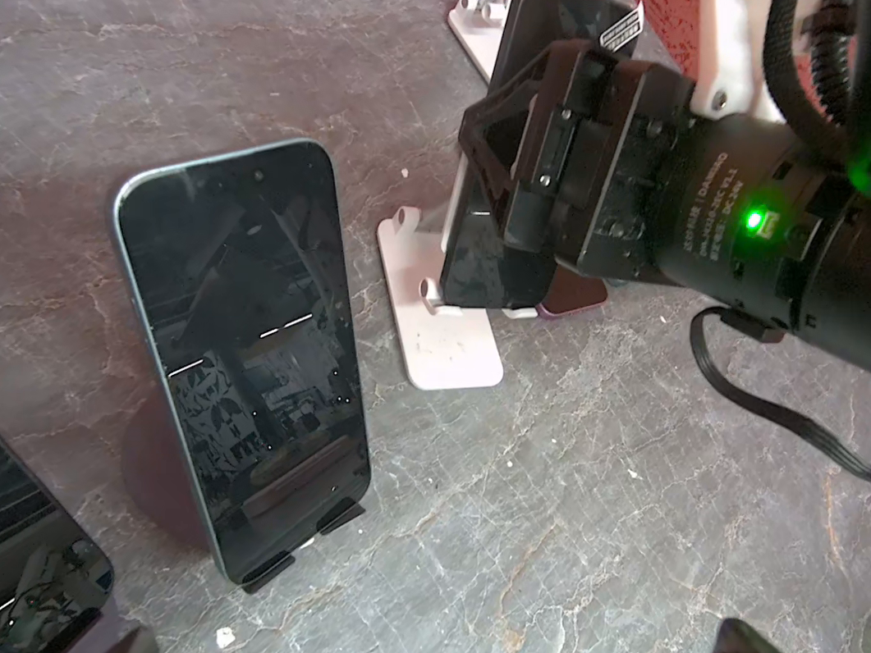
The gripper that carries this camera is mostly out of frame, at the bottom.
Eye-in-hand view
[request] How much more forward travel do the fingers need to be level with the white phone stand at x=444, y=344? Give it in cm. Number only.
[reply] 23.3
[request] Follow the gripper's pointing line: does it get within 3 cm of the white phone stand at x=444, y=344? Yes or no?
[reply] No
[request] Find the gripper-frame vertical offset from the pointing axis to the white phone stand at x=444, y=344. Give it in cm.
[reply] down by 6.7
